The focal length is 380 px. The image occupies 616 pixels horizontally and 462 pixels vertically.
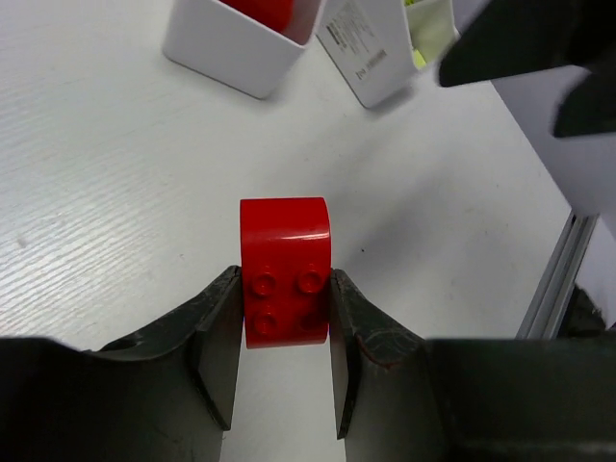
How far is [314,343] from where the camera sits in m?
0.15

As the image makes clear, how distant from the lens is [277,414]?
26.1 centimetres

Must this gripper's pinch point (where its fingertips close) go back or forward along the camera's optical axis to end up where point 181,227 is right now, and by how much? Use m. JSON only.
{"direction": "forward", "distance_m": 0.113}

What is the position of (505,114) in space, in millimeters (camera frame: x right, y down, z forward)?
(310, -182, 566)

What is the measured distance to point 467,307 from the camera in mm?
397

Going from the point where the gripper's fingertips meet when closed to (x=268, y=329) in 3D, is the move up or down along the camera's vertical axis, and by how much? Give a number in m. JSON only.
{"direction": "down", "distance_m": 0.018}

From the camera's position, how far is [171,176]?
0.880 ft

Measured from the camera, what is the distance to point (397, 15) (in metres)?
0.32

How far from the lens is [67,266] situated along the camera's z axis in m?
0.22

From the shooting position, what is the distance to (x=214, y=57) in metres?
0.28

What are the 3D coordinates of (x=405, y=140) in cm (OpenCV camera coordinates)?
(11.7, -10.5, 41.9)

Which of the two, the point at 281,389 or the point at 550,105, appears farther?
the point at 550,105

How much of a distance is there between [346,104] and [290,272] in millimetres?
296

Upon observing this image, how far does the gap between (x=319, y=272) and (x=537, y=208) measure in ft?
1.73

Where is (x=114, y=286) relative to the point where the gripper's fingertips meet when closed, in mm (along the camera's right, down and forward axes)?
(-109, 15, 80)

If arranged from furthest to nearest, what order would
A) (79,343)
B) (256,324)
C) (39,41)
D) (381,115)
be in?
(381,115), (39,41), (79,343), (256,324)

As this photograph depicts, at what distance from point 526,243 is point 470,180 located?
12.2 centimetres

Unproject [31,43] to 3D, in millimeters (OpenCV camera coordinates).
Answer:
(-175, -124, 243)

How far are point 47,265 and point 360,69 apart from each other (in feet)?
1.04

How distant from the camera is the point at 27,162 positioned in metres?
0.22

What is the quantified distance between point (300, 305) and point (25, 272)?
16.9cm

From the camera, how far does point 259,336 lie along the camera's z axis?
14.0cm

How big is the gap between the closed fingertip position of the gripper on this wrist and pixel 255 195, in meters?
0.16

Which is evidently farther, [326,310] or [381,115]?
[381,115]

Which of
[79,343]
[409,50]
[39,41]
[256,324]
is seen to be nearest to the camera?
[256,324]

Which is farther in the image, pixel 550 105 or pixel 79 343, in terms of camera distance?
pixel 550 105

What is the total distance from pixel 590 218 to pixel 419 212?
0.43m
